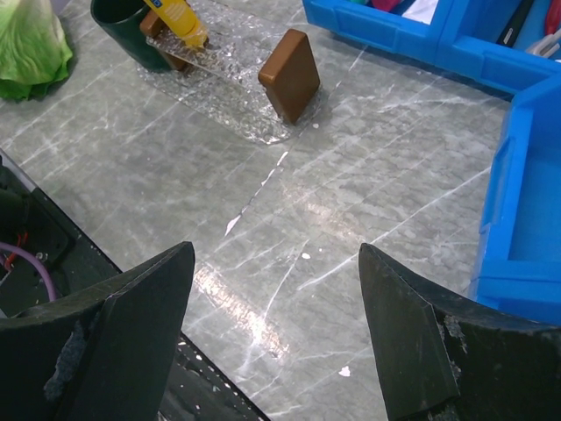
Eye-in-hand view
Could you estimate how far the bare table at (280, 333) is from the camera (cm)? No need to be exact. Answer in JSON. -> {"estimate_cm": 32}
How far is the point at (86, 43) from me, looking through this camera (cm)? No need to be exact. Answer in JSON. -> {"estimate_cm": 53}
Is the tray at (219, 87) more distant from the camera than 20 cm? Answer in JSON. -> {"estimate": true}
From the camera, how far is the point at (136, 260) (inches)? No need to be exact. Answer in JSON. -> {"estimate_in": 15}
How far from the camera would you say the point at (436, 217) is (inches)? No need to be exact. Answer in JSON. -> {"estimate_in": 12}
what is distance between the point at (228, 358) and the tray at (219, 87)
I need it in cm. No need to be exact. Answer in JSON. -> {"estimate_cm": 31}
